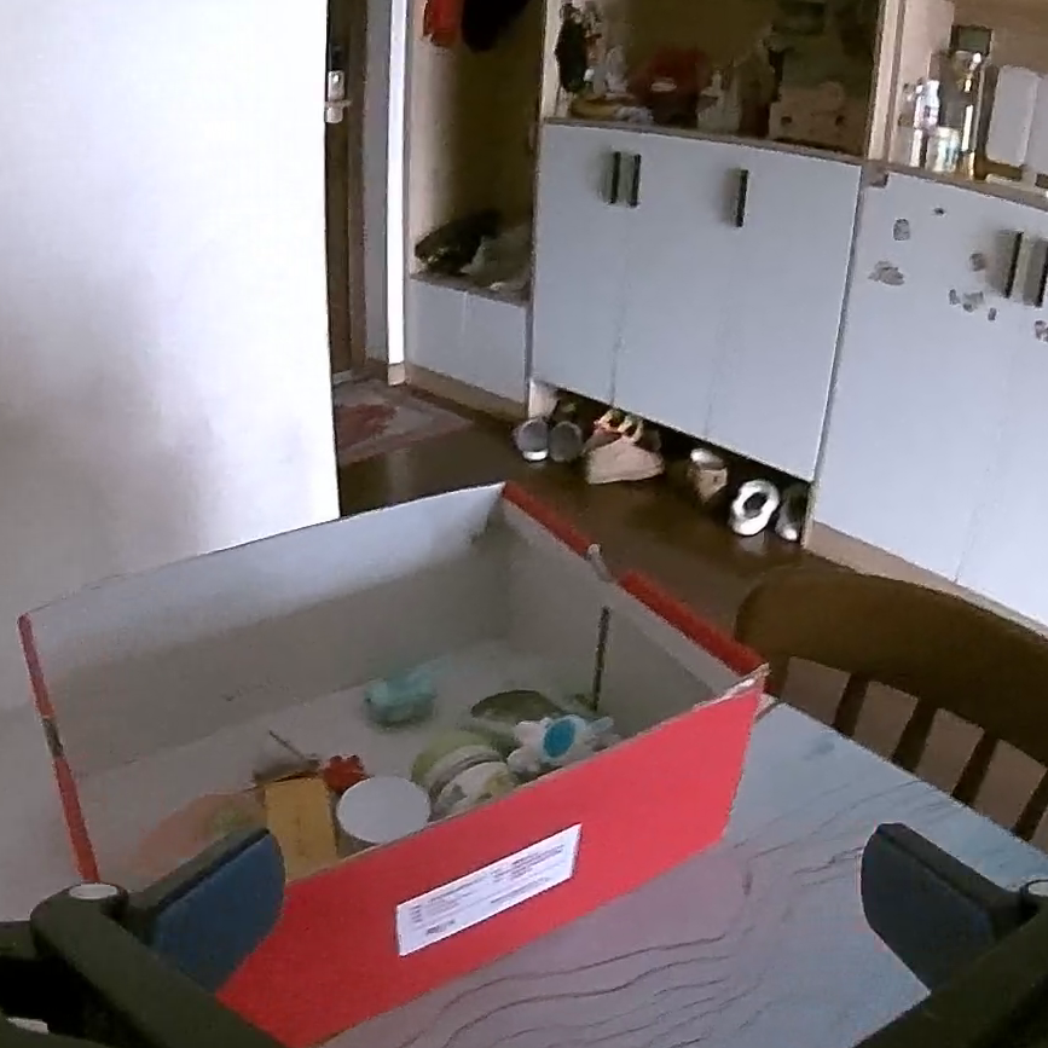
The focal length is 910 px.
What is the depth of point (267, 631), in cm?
45.8
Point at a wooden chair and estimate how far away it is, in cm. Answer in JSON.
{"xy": [924, 683], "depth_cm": 60.4}
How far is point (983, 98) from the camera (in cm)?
172.5
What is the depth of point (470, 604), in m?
0.533
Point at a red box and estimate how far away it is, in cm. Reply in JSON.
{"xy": [513, 876], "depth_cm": 33.2}
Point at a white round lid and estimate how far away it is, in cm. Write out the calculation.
Position in the image: (382, 810)
Edge pixels: (338, 823), (426, 795)
Apparent span = √((426 − 338)² + (823 − 795)²) = 92 px
Actual span ≈ 3.7 cm
Depth = focal length × actual span / apparent span = 910 × 3.7 / 92 = 36.6 cm
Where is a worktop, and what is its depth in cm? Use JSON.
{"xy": [706, 973], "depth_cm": 36.6}
